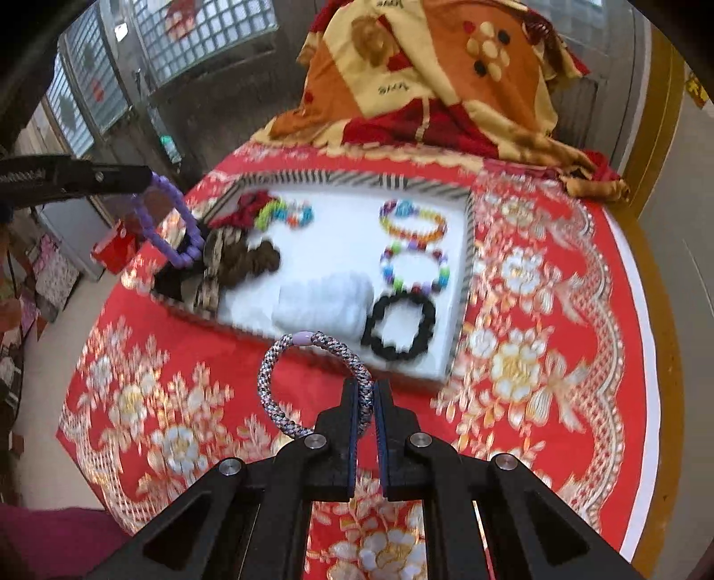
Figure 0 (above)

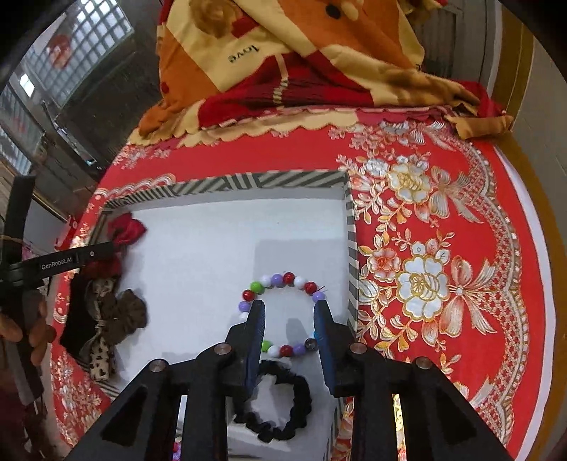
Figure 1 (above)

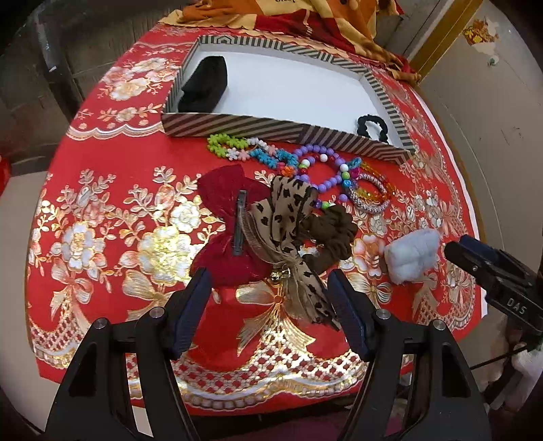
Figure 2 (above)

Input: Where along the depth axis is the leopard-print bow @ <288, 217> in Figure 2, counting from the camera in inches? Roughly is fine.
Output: Around 6 in
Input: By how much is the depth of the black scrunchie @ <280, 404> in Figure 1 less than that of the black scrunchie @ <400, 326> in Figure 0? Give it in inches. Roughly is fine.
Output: 4 in
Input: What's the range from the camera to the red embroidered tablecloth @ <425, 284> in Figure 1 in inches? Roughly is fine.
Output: Around 6 in
